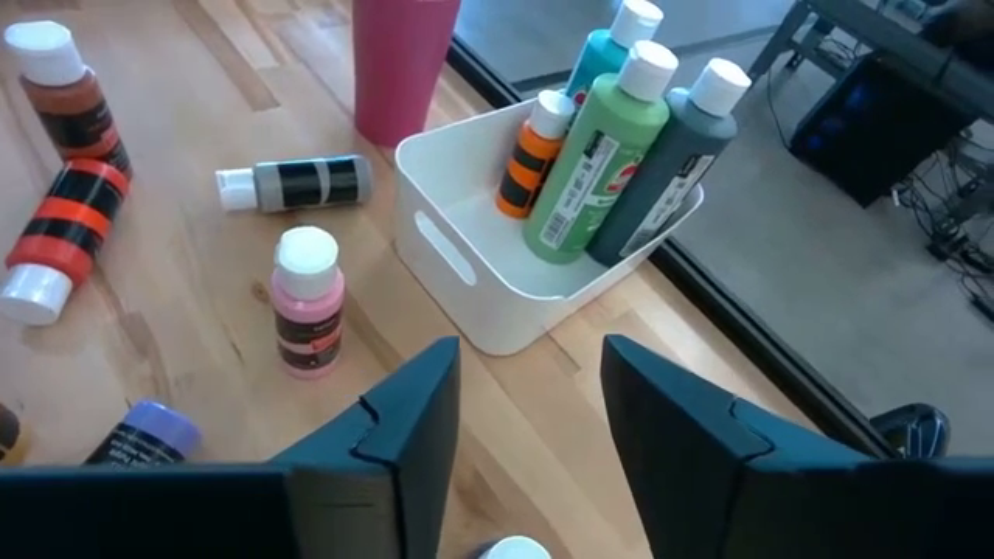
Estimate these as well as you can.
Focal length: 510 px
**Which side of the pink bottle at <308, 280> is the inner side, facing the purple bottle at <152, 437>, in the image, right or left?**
Left.

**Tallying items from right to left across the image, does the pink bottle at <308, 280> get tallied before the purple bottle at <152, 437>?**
Yes.

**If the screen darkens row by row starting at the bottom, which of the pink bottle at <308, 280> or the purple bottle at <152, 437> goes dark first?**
The purple bottle.

